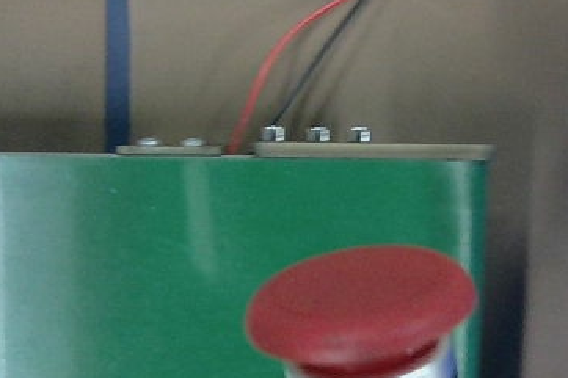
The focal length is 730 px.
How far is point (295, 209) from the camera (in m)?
0.241
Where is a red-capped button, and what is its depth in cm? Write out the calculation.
Location: (355, 314)
Endpoints: (247, 312), (469, 312)
Apparent span = 469 - 247 = 222 px
Actual span: about 4.2 cm
Depth = focal length * actual span / apparent span = 730 * 4.2 / 222 = 13.8 cm
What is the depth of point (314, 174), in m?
0.240
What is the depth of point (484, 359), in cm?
32.2
